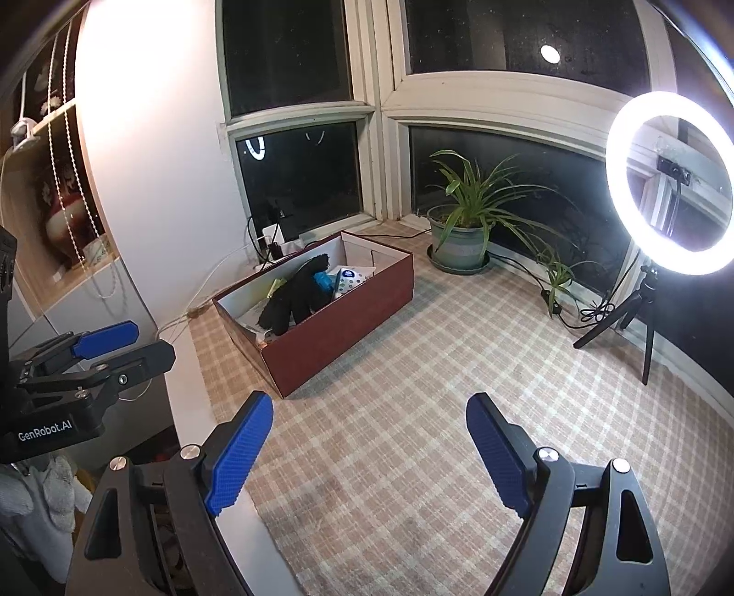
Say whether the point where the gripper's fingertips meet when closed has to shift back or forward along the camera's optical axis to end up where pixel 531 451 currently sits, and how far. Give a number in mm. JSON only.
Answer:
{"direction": "back", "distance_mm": 57}

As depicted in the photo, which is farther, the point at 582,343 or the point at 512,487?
the point at 582,343

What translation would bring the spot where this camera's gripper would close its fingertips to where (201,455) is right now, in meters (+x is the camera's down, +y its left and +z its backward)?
(0.006, 0.052, 0.060)

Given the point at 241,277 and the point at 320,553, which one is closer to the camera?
the point at 320,553

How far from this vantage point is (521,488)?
62 millimetres

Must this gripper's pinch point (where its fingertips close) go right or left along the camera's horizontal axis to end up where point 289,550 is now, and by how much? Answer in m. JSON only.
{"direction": "left", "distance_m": 0.086}

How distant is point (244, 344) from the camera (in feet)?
1.268

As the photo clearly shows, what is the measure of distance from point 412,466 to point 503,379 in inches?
7.40

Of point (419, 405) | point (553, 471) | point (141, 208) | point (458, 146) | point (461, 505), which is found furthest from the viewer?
point (458, 146)

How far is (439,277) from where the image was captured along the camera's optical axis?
600mm

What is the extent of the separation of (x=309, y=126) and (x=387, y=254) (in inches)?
17.00

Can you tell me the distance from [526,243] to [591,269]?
0.598ft

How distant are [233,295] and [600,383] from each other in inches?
25.32

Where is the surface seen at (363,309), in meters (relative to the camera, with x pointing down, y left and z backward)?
(-0.014, 0.007, -0.439)

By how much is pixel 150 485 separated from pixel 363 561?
0.266 m

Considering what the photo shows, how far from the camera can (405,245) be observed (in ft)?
2.373

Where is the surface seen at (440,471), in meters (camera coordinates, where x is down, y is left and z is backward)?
(0.179, -0.086, -0.291)

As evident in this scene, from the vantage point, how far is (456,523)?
0.238 meters

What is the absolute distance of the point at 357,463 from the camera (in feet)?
1.015

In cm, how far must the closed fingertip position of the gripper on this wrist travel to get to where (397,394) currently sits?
26.6

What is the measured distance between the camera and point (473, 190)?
1.661ft

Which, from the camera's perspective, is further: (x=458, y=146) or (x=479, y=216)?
(x=458, y=146)

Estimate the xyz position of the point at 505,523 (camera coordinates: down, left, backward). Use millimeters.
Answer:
(228, -153, -226)

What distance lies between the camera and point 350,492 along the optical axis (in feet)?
0.921

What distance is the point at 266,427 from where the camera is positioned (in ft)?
0.348

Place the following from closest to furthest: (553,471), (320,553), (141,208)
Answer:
(553,471) < (320,553) < (141,208)

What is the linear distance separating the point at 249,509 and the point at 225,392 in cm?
19.6
